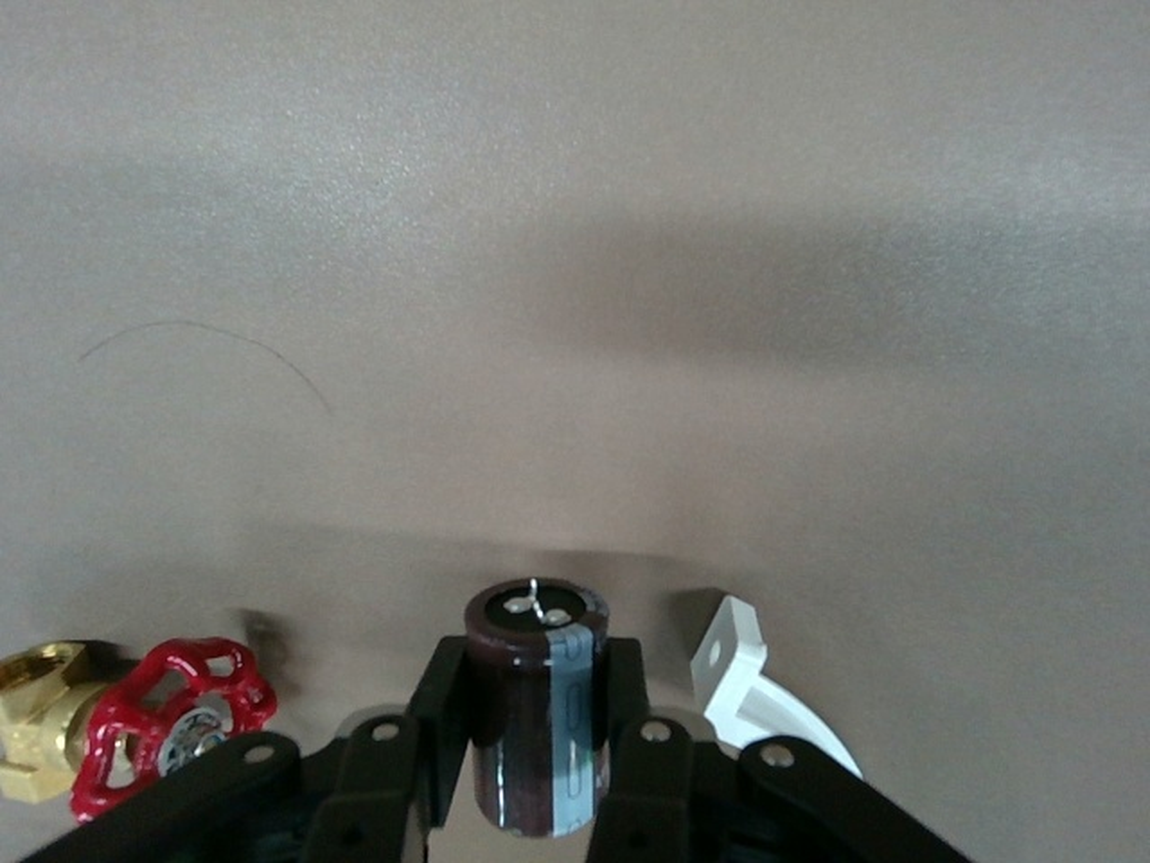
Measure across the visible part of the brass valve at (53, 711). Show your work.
Physical size ≈ 4.0 cm
Edge pixels: (53, 642), (53, 795)
Apparent size = 795 - 642 = 153 px
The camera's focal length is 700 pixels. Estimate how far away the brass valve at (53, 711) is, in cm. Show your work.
Depth = focal length · physical size / apparent size = 700 · 4.0 / 153 = 18.3 cm
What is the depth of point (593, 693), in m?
0.14
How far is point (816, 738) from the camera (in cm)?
17.9
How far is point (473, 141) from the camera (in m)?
0.15
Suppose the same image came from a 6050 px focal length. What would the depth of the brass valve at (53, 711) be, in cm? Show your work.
Depth = focal length · physical size / apparent size = 6050 · 4.0 / 153 = 158.2 cm
